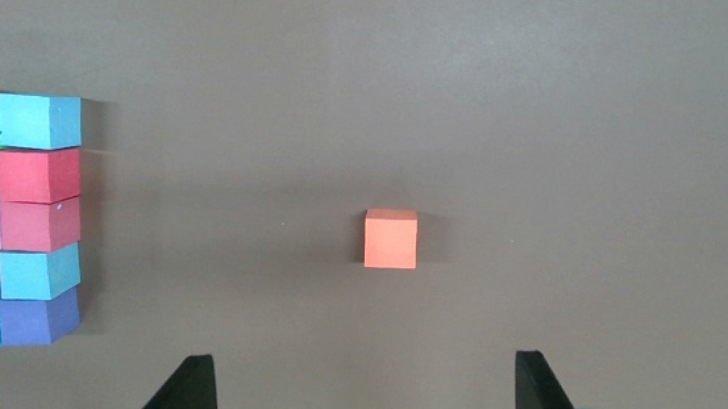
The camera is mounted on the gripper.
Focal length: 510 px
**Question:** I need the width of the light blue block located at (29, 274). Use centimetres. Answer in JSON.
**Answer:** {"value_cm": 5.7}

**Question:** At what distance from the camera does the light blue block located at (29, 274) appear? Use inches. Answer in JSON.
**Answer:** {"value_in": 23.9}

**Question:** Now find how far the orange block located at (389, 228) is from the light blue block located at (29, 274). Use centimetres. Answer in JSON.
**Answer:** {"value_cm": 43.7}

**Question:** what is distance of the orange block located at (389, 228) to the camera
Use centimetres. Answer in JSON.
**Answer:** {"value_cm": 60.4}

